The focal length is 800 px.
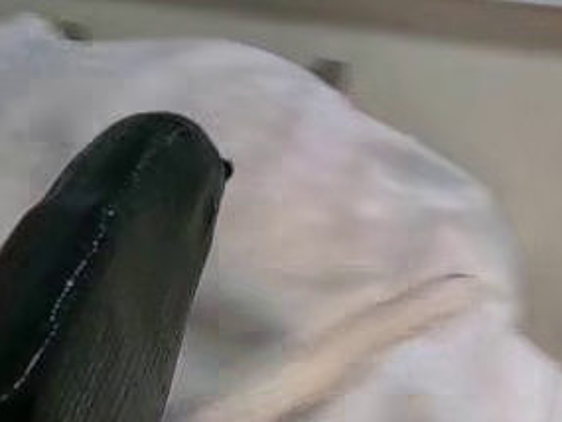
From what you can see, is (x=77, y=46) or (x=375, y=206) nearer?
(x=375, y=206)

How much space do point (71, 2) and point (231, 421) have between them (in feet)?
1.142

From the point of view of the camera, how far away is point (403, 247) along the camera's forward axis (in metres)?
0.311

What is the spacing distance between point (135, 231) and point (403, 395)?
0.688 feet

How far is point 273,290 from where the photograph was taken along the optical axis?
0.854 feet

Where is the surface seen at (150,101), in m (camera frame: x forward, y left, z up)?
(0.347, 0.054, 0.047)

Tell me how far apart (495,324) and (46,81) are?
237 mm

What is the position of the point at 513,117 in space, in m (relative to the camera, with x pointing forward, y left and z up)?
(0.374, -0.112, 0.045)

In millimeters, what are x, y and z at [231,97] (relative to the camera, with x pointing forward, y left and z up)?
(340, 20, 48)

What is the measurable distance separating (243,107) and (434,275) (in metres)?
0.103

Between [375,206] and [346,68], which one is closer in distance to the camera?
[375,206]

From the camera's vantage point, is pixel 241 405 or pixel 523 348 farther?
pixel 523 348

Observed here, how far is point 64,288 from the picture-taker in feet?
0.223

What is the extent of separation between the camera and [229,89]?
347 mm

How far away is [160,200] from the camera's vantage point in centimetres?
8.8

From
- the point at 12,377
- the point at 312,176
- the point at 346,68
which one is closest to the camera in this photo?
the point at 12,377

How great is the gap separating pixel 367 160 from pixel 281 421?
13.0 cm

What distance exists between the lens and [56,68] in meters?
0.407

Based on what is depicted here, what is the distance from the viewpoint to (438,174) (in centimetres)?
38.1

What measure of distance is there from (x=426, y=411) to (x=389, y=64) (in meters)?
0.183

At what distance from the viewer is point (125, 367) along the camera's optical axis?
7.8 cm

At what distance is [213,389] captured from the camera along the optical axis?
0.820ft

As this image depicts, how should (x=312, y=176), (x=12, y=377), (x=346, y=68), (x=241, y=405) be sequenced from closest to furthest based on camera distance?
(x=12, y=377) < (x=241, y=405) < (x=312, y=176) < (x=346, y=68)
